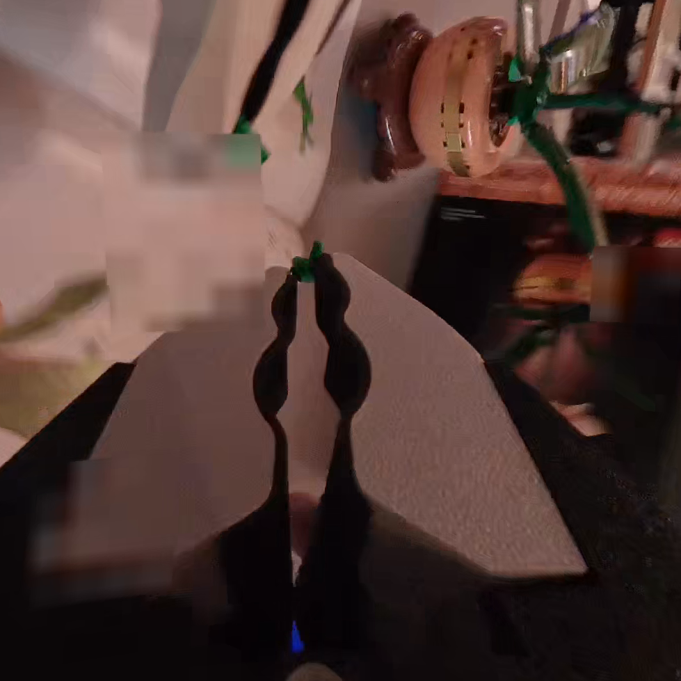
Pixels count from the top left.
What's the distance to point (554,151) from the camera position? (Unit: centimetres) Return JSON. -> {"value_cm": 28.4}
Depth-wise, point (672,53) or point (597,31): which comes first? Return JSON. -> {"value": "point (597,31)"}
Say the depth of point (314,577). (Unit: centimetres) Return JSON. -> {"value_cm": 20.6}
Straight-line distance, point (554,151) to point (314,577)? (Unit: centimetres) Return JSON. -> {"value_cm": 22.9}
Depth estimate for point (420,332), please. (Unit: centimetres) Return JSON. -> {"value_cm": 10.2}
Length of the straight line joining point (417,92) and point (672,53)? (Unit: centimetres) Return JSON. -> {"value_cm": 210.9}
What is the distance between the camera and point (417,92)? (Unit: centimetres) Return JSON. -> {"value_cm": 28.7}
